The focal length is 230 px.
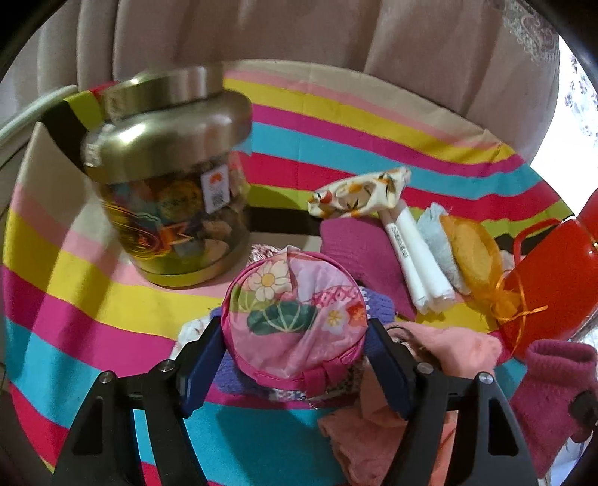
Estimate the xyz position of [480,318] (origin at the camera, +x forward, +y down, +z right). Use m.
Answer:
(0.199, 0.072, 0.215)

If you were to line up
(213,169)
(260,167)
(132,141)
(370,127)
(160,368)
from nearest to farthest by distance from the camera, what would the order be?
(160,368) → (132,141) → (213,169) → (260,167) → (370,127)

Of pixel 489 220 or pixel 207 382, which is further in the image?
pixel 489 220

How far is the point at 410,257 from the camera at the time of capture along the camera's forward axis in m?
0.18

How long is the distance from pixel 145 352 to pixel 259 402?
0.10 m

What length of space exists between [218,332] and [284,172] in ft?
0.89

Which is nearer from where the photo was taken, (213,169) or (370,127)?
(213,169)

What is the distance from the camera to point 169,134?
9.7 cm

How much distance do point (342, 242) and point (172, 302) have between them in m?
0.16

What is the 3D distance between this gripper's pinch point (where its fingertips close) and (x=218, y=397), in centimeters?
8.4

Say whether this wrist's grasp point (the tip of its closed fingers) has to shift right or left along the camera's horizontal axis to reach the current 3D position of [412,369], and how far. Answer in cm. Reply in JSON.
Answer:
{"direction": "right", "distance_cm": 4.4}

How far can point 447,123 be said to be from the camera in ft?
1.23

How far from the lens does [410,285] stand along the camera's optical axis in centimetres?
17.7

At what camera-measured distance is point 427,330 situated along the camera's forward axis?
0.384 feet

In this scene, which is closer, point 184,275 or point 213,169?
point 213,169

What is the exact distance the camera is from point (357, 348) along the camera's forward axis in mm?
98

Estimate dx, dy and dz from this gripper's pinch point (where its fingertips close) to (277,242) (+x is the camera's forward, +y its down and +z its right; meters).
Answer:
(0.108, -0.049, -0.018)

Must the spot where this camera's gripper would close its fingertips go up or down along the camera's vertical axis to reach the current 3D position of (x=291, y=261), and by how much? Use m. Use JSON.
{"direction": "up", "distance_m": 0.032}

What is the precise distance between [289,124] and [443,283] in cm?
34.0

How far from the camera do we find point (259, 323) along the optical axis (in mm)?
96

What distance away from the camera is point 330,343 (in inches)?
3.76

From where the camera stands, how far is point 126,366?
131 mm

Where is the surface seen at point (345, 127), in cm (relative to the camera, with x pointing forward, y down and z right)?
(37.5, -23.9, 9.2)

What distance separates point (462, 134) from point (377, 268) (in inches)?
19.19

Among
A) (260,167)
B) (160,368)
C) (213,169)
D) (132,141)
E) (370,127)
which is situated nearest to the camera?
(160,368)

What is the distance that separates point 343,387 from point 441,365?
6.7 cm

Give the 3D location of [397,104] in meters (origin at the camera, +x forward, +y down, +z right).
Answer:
(0.363, -0.309, 0.207)
